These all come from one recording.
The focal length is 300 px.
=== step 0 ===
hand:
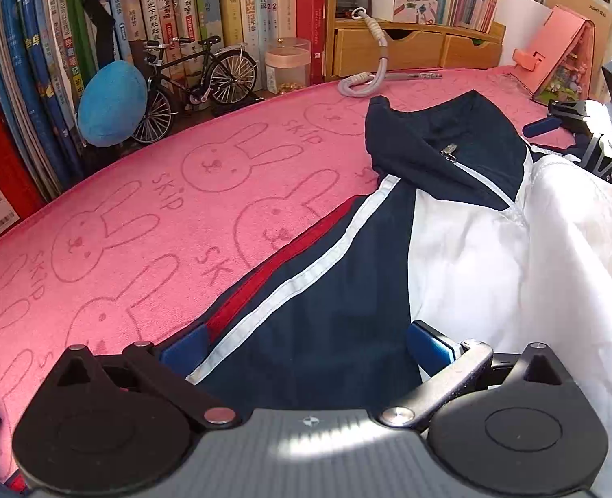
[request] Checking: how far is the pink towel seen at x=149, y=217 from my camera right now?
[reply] 21 cm
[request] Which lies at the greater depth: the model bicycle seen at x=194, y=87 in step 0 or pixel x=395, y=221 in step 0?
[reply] the model bicycle seen at x=194, y=87 in step 0
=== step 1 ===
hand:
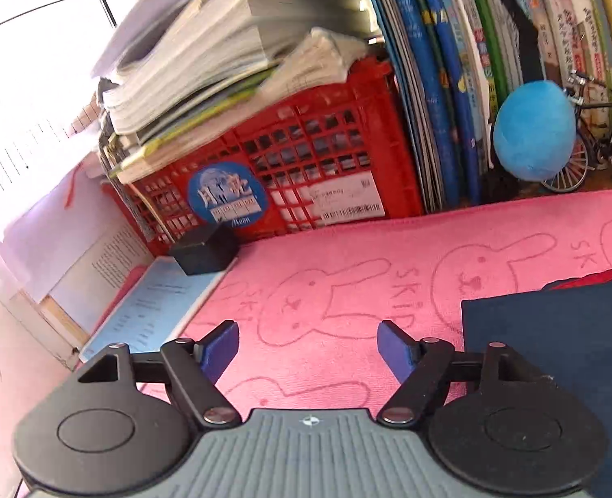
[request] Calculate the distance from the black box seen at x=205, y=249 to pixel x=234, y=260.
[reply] 3 cm
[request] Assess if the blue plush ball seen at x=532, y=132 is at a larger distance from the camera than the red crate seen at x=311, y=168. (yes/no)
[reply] no
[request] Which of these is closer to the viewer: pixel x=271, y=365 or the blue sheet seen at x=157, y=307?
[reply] pixel x=271, y=365
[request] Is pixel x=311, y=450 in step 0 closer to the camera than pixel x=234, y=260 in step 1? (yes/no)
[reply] yes
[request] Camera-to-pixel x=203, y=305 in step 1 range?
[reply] 28 cm
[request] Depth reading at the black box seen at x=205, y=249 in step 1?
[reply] 30 cm
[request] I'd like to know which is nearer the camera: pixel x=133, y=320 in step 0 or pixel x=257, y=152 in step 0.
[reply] pixel x=133, y=320 in step 0
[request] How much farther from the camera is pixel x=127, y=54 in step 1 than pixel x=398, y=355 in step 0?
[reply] 7 cm
